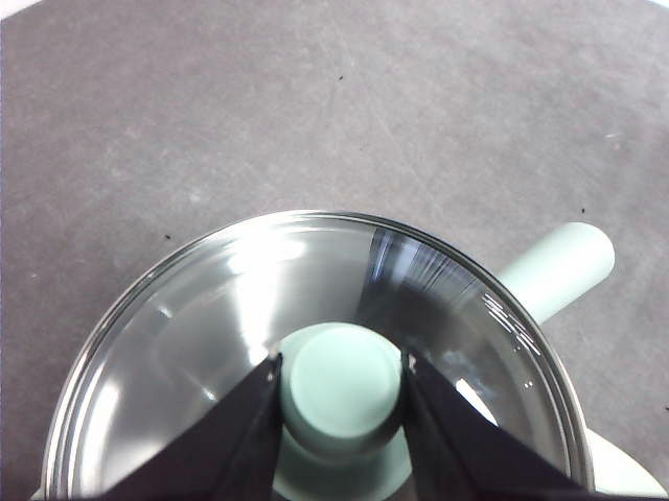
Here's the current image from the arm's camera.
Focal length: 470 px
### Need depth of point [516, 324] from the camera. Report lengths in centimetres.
16.2 cm

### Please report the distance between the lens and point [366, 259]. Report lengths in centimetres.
18.0 cm

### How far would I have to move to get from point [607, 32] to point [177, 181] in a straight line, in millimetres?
497 mm

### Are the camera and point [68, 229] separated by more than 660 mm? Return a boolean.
false

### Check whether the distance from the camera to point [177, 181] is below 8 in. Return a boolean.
false

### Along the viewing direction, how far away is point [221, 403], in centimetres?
9.3 cm

